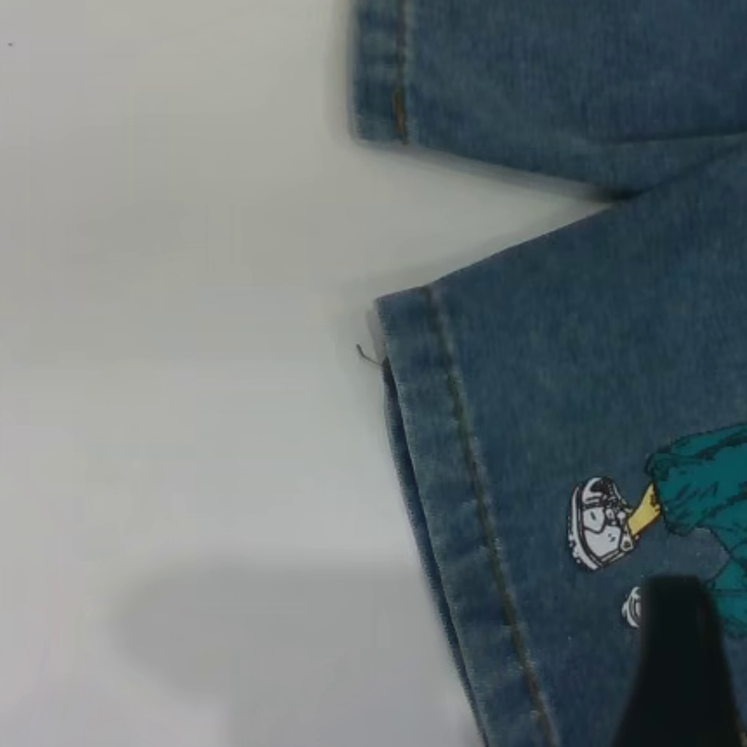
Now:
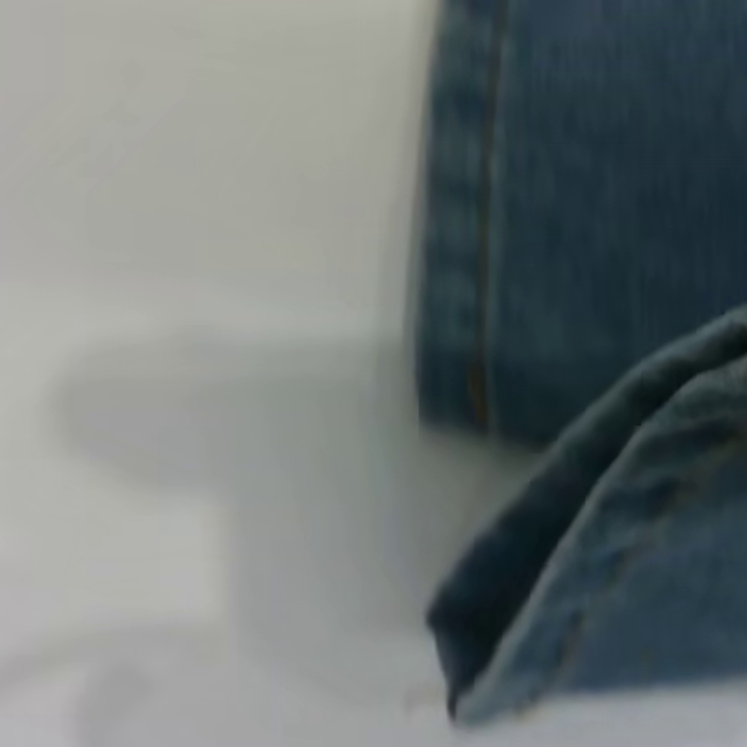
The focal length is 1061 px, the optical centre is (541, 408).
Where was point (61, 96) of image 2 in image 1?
out of view
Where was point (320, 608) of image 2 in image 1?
[351, 232]
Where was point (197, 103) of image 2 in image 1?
out of view
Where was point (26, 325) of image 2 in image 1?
[138, 39]
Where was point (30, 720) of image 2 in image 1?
[146, 298]
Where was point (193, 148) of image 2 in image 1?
out of view
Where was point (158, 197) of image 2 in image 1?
out of view
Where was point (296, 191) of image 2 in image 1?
out of view
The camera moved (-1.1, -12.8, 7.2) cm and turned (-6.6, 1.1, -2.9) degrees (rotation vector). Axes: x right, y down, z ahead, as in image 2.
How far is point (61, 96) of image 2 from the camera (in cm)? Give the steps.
Same point in image 1: out of view, so can't triangulate
Estimated depth ≈ 22.1 cm
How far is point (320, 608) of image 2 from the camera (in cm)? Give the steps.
Same point in image 1: (351, 232)
Lens distortion: small
Corrected for the turn = (351, 232) rotated by (6.6, -1.1, 2.9) degrees = (337, 92)
Disparity in y = 92 − 608 = -516 px
Pixels from centre = 92 − 408 = -316 px
Depth = (focal length × move down − pixels from centre × move ahead) ÷ disparity = (1061 × (-12.8) − (-316) × 7.2) ÷ (-516) = (-13580.8 − (-2275.2)) ÷ (-516) = -11305.6 ÷ (-516) = 21.9 cm
